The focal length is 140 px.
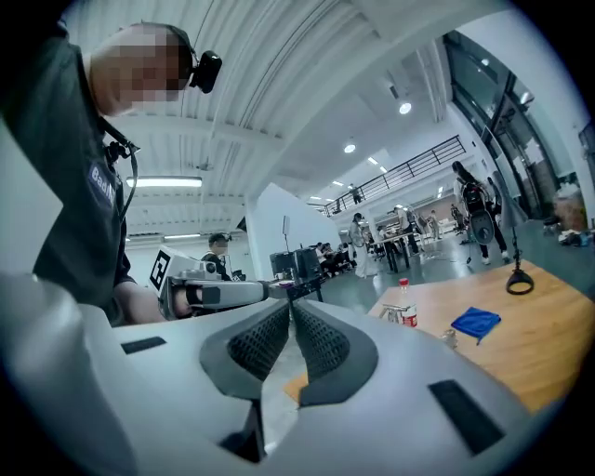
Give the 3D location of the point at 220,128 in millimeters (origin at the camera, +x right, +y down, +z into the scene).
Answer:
(-917, -1271, 1343)

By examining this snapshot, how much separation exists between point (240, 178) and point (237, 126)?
1235 mm

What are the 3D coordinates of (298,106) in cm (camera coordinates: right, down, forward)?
(3.0, -158.7, 139.5)

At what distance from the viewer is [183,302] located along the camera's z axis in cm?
14.0

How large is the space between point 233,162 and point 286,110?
47.59 inches

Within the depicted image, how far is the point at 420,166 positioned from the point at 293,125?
18.506 ft

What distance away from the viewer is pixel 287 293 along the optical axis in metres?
1.48

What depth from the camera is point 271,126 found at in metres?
1.63

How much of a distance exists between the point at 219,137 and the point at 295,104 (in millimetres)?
1011

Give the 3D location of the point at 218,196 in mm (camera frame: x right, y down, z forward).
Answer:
(-1814, -853, 2943)

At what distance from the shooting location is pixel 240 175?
249.3cm

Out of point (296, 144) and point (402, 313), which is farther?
point (296, 144)

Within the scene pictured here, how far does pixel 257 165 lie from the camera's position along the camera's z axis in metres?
2.34

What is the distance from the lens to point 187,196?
253.6 cm

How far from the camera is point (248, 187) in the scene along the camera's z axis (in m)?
2.94

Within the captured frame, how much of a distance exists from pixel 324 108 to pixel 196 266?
188.8 cm

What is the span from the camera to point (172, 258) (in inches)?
6.15

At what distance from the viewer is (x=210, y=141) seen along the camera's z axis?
4.403 feet

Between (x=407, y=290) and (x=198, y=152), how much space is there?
8.605ft
